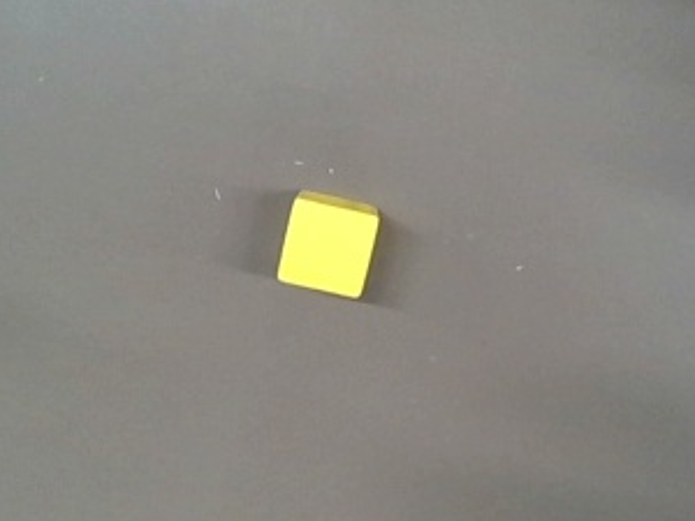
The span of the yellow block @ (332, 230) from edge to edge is 5.0 centimeters.
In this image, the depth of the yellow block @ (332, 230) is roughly 51.1 centimeters.
